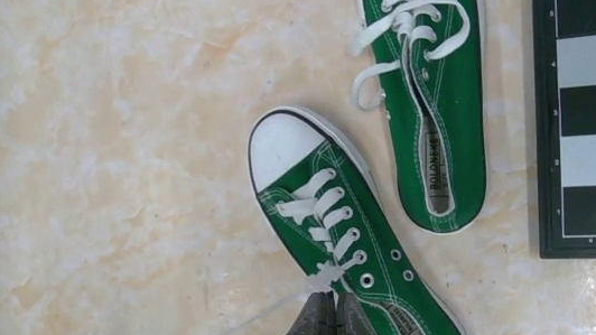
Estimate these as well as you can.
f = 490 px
Operator: Confirm or deny: the white toe cap @ (286, 139) is wider than 10 cm.
Robot: No.
Operator: the depth at the white toe cap @ (286, 139)? Use centimeters. Just the number.
Robot: 37.6
Operator: If I'm looking through this camera, how far away is the green shoe @ (313, 182)? Use centimeters. Just the number.
Robot: 36.4
